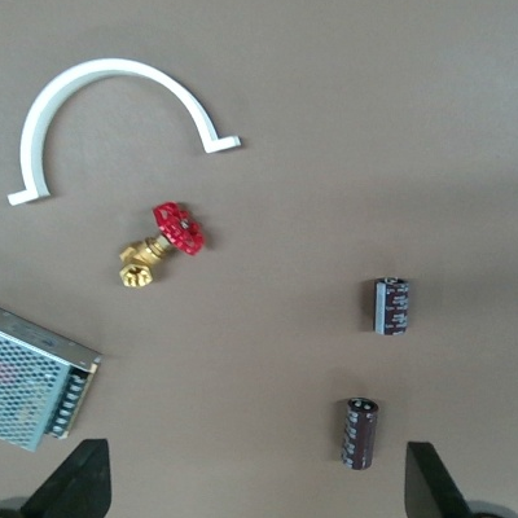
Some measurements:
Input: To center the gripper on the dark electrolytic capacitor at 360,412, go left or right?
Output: Right!
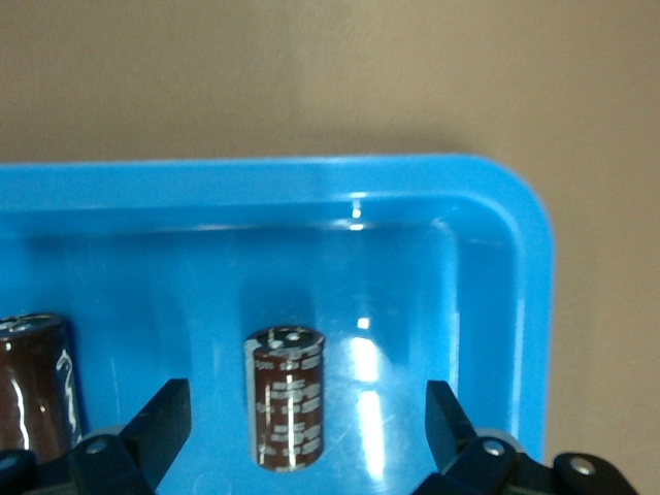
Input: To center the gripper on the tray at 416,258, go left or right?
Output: Right!
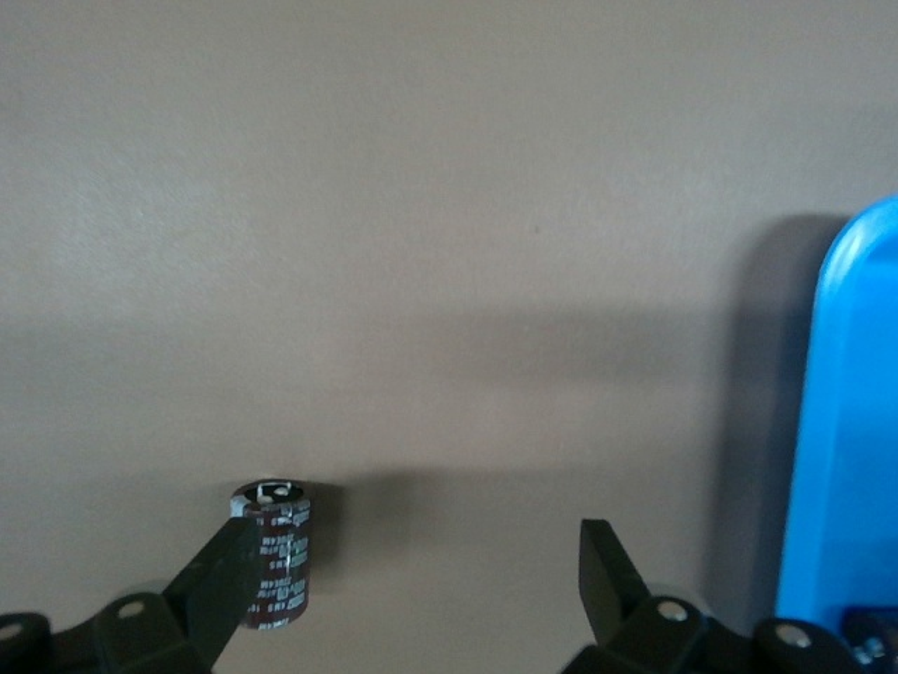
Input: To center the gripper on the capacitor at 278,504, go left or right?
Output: Left!
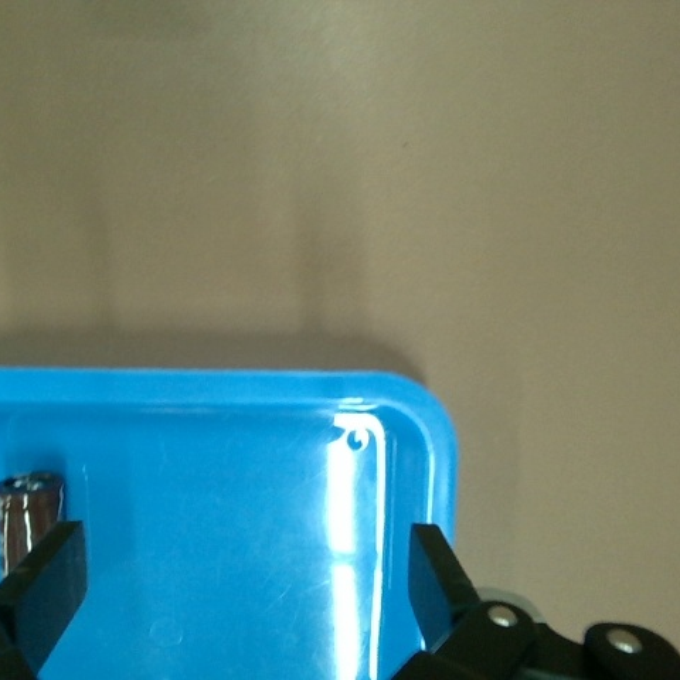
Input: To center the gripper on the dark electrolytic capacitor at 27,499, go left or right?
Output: Left!
